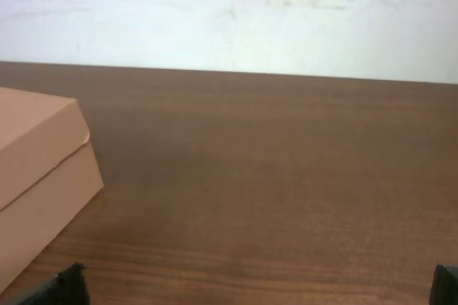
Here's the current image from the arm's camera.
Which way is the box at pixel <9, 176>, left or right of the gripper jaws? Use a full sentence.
With respect to the fingers, the box at pixel <9, 176> is located on the left.
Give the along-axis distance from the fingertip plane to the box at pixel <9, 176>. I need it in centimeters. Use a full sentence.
The axial distance from the jaws to the box at pixel <9, 176> is 14.8 cm.
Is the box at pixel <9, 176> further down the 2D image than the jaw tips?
No.
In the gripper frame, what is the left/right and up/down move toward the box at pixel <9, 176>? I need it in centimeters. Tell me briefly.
Move 18.2 cm left and 4.8 cm down.
